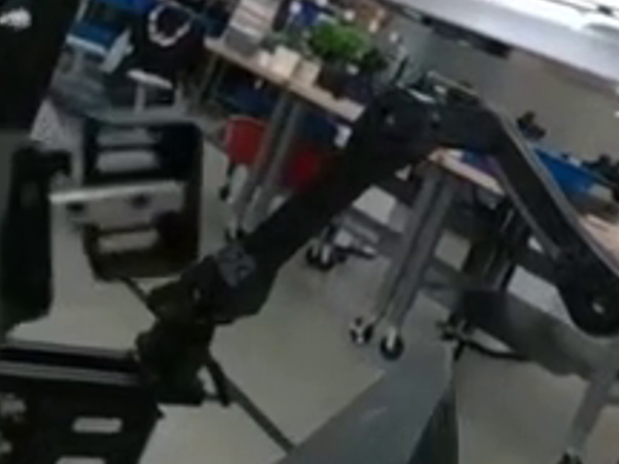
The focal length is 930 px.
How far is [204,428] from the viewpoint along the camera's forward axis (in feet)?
9.62

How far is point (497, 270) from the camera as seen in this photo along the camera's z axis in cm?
435.4

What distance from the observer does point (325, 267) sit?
5.03 metres

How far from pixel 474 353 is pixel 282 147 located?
4.630 feet

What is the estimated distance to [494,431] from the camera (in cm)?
370.5

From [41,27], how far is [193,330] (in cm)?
33.3

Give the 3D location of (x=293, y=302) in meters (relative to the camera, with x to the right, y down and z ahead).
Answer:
(-0.055, 0.324, 4.417)

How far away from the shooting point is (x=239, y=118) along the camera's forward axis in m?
5.16

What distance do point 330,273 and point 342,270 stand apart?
0.206ft

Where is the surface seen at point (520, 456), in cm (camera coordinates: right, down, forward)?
(82.2, 87.8, 355.9)

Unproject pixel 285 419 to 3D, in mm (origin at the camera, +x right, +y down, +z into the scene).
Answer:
(-67, 615, 3135)

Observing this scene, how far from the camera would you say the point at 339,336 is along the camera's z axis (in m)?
4.20

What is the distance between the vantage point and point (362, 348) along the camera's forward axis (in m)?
4.12

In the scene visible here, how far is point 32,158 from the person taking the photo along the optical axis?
289 mm

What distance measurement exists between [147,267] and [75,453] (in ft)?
2.05

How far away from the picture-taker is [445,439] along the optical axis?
3.47 inches

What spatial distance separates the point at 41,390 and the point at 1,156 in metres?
0.64
